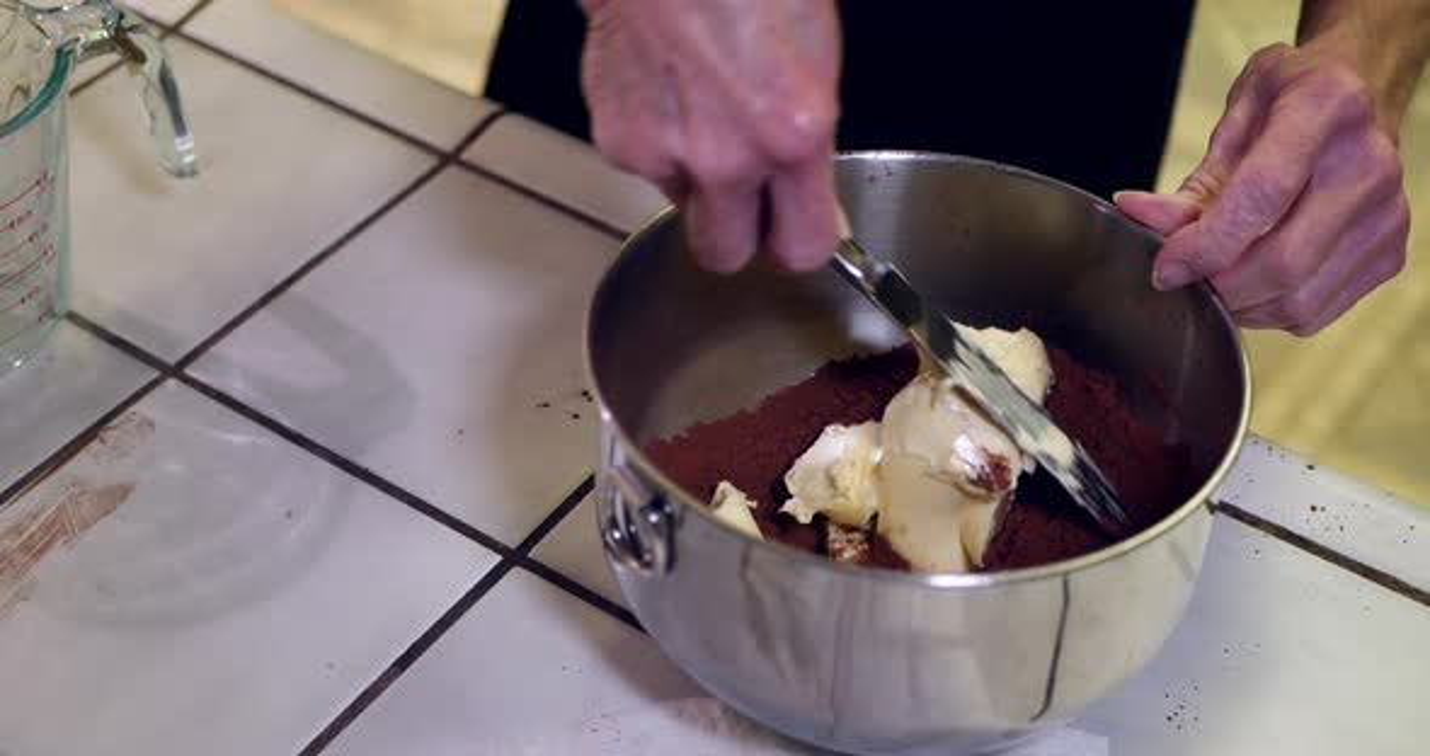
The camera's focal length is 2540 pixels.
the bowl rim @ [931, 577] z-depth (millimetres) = 784
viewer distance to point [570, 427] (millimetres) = 1048
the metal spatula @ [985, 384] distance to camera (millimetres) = 883
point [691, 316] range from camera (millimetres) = 961
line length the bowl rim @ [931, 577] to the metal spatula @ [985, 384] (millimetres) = 119
